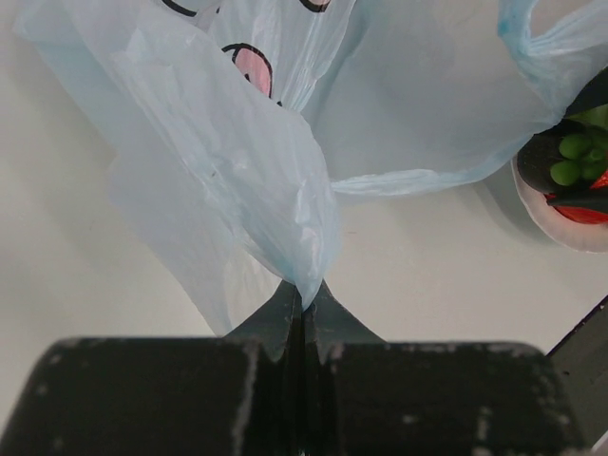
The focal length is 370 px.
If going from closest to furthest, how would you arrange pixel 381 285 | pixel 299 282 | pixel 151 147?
1. pixel 299 282
2. pixel 151 147
3. pixel 381 285

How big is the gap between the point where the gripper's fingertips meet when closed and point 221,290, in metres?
0.192

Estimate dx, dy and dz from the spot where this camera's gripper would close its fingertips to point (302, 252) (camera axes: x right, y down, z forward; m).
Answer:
(0.001, -0.009, -0.022)

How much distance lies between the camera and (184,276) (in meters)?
0.327

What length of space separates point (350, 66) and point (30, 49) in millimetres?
285

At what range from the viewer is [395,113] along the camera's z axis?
380 mm

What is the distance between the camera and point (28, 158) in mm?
309

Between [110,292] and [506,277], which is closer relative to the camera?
[110,292]

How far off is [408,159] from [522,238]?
0.164 metres

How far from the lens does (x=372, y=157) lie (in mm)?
374

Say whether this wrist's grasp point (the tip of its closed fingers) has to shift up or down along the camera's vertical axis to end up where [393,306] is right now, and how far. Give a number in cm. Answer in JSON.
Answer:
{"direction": "down", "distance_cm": 6.4}

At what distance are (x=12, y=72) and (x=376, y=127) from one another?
0.329m

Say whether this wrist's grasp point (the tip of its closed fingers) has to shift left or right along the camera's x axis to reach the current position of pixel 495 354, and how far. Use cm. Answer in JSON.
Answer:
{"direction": "right", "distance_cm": 1.9}

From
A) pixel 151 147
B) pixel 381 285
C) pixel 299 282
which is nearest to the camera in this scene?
pixel 299 282

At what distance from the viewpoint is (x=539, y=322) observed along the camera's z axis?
411 millimetres

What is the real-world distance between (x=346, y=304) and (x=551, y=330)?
0.249m

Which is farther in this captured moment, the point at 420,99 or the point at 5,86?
the point at 420,99

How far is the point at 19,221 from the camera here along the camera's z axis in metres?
0.307

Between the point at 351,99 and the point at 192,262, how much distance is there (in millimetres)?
222

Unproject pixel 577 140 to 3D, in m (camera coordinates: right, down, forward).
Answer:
(0.212, -0.068, 0.284)

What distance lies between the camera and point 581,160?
11.33 inches

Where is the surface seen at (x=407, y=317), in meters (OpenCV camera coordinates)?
(0.105, 0.094, 0.380)

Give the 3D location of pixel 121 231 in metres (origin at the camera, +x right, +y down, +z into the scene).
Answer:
(-0.164, 0.004, 0.324)

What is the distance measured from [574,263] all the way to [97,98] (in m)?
0.525

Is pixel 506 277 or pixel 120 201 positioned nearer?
pixel 120 201

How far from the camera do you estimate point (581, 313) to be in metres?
0.423

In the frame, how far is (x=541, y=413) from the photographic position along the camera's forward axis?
0.097 feet
